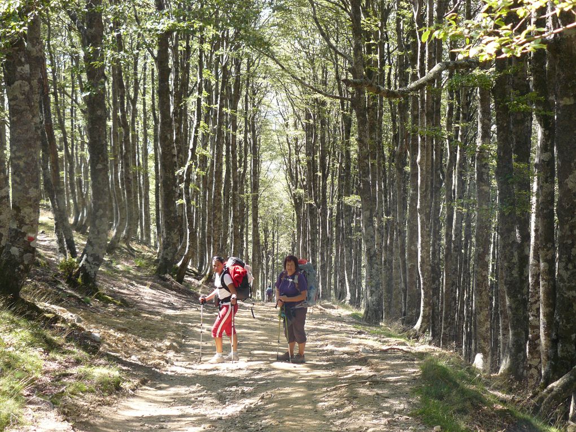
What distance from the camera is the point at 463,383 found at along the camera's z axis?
281 inches

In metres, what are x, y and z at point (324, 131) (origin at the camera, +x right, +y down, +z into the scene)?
(2.20, -5.04, 28.72)

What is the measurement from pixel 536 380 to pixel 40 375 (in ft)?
27.4

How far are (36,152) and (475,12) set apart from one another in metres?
13.3

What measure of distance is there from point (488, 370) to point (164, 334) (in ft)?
27.2

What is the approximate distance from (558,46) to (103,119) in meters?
9.76

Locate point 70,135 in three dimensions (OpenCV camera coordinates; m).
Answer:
(-12.98, -4.83, 28.86)

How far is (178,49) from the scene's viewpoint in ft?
69.2

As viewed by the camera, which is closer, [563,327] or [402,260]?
[563,327]

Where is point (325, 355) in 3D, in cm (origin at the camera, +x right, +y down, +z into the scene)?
(75, 280, 970)

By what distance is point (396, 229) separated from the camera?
20.8 m

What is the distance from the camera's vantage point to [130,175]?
69.4 ft

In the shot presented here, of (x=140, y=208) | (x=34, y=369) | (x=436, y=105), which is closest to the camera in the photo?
(x=34, y=369)

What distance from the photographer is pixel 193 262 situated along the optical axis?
28016 mm

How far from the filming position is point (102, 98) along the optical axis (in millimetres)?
11898

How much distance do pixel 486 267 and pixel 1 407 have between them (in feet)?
37.6

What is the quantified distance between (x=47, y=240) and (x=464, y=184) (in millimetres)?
19870

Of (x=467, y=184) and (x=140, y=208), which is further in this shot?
(x=140, y=208)

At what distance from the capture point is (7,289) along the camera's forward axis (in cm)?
776

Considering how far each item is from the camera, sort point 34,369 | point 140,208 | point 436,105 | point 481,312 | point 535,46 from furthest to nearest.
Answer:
1. point 140,208
2. point 436,105
3. point 481,312
4. point 34,369
5. point 535,46

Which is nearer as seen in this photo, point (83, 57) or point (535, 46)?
point (535, 46)

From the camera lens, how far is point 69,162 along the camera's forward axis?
80.3 feet

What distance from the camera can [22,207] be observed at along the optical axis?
26.5 feet
